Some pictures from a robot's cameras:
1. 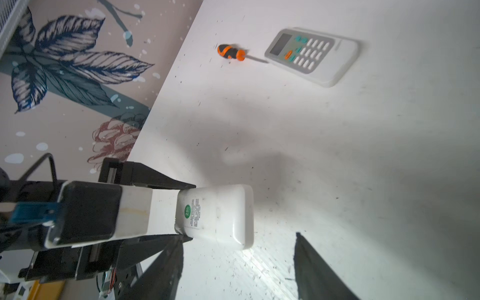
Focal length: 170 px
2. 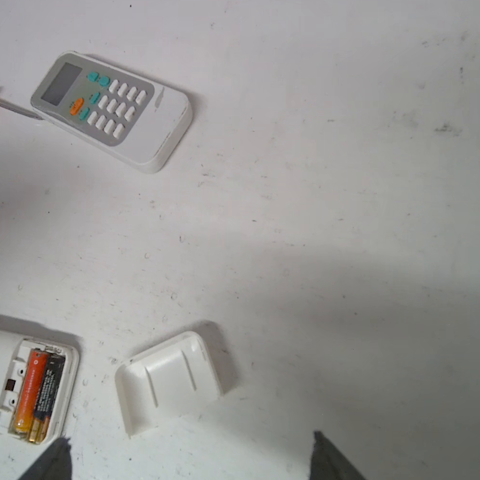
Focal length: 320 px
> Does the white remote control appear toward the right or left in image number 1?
right
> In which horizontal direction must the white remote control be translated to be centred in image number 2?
right
